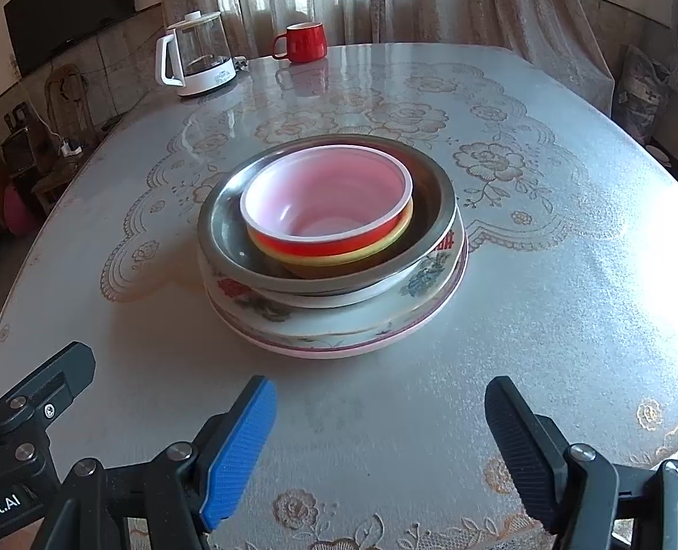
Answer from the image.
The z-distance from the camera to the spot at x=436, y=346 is 22.9 centimetres.
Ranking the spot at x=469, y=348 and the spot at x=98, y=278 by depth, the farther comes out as the spot at x=98, y=278.
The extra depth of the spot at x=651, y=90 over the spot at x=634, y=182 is 111.0 centimetres.
